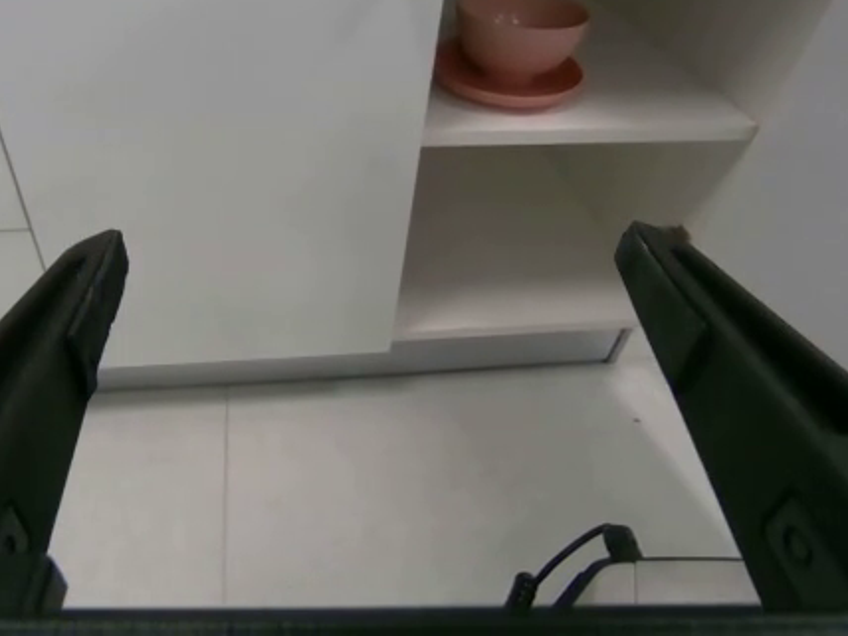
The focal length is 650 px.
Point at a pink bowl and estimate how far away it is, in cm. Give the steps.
Position in the image: (502, 38)
Edges: (460, 35), (583, 35)
Span in the image = 583 - 460 = 123 px
True span ~ 12.6 cm
Depth = focal length * true span / span in the image = 650 * 12.6 / 123 = 66.6 cm
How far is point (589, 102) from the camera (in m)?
0.699
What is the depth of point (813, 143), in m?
0.618
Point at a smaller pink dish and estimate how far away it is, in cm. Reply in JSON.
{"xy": [551, 88], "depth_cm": 68.1}
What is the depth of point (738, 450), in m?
0.092
